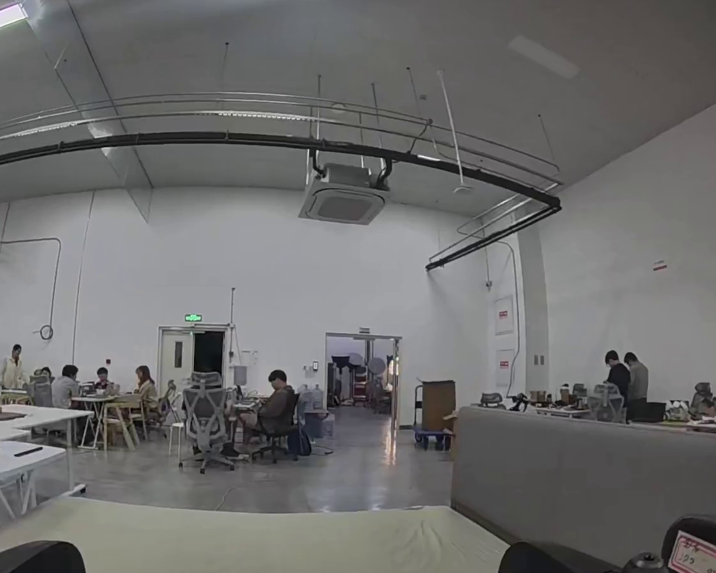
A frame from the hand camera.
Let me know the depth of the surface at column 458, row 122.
approximately 5.83 m
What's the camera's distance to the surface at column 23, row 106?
approximately 3.68 m
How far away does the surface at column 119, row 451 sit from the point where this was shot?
approximately 3.73 m
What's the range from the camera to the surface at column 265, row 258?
approximately 7.68 m
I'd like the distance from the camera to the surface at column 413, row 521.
approximately 1.37 m
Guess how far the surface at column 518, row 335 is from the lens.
approximately 7.88 m
